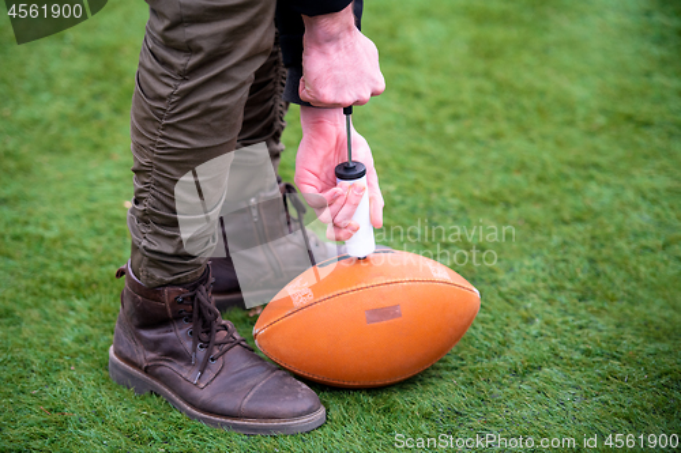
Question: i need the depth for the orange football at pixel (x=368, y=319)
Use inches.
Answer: 38

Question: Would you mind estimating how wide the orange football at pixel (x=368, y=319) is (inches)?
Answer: 6

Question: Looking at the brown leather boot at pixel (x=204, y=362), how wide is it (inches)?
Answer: 5

